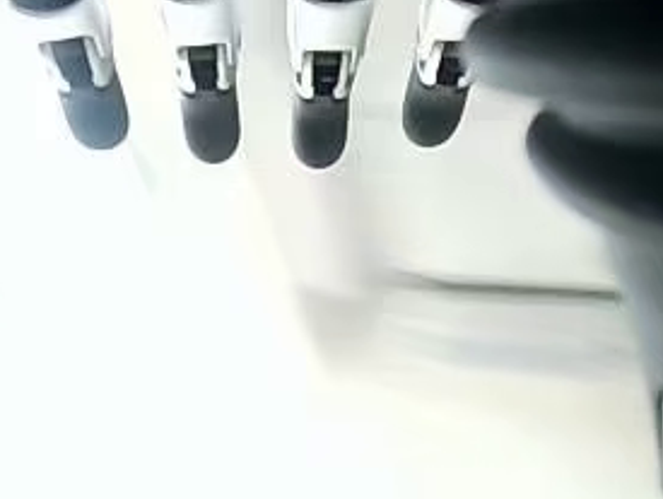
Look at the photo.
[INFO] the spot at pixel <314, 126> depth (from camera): 21.3 cm
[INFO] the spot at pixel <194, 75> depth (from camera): 20.0 cm
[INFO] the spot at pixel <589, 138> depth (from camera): 6.2 cm
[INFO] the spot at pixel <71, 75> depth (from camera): 17.2 cm
